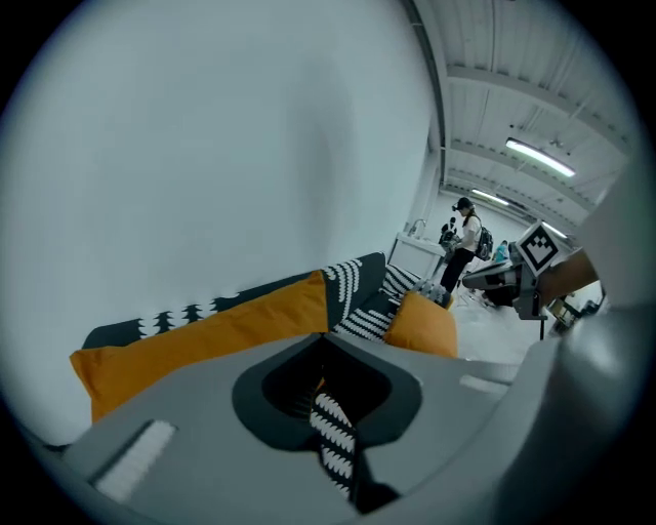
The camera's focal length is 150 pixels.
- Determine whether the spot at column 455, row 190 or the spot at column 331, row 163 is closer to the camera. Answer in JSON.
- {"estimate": "spot at column 331, row 163"}
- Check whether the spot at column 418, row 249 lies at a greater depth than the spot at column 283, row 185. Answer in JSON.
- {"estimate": true}
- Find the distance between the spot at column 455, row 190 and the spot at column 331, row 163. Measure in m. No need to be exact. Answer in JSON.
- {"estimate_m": 5.58}
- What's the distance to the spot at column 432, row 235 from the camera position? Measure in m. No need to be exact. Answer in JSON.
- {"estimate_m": 4.29}
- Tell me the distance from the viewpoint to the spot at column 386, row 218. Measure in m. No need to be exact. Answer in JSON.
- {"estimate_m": 1.07}
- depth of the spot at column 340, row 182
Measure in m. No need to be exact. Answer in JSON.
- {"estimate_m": 0.54}
